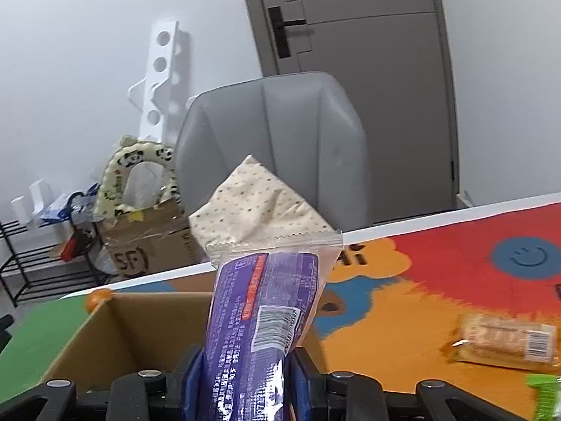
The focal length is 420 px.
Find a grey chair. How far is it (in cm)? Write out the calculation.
Location: (294, 131)
Opposite edges: (174, 159), (367, 150)
Apparent size = sqrt((367 - 174)^2 + (159 - 150)^2) = 193 px
Actual size ≈ 45.1 cm
Distance = focal length * actual size / apparent size = 420 * 45.1 / 193 = 98.1 cm
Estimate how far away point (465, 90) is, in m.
1.55
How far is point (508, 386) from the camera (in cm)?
26.4
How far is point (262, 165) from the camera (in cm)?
103.1
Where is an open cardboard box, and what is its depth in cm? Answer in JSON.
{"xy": [126, 328], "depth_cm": 31.4}
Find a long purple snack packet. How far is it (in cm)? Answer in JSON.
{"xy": [263, 328], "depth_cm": 13.2}
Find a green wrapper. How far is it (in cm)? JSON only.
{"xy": [553, 399], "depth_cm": 21.0}
